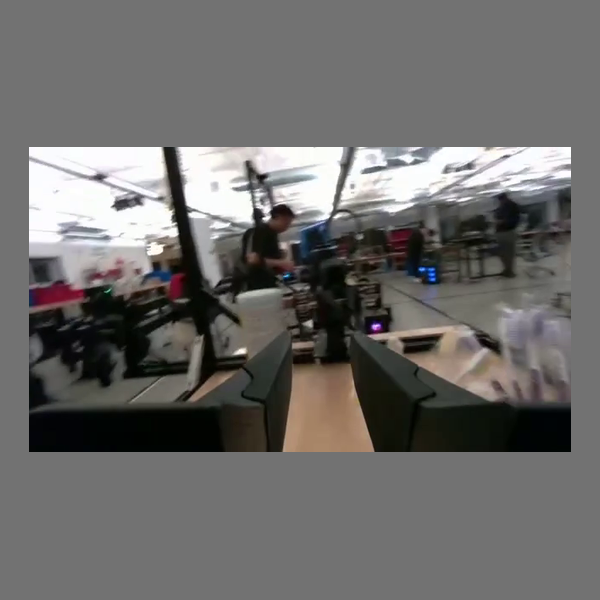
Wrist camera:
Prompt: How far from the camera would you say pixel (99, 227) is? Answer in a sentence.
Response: The camera depth at pixel (99, 227) is 4.81 m.

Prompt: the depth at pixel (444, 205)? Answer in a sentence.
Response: The camera is separated from pixel (444, 205) by 5.57 m.

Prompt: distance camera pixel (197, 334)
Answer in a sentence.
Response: The z-distance from the camera to pixel (197, 334) is 0.76 m.

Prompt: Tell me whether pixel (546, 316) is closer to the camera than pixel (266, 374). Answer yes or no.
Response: no

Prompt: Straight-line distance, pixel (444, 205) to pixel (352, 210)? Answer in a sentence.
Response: The segment joining pixel (444, 205) and pixel (352, 210) has a length of 1.86 m.

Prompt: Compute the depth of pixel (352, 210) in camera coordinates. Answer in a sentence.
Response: In camera coordinates, pixel (352, 210) has a depth of 5.76 m.

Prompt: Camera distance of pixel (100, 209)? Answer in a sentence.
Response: The distance from the camera to pixel (100, 209) is 4.78 m.

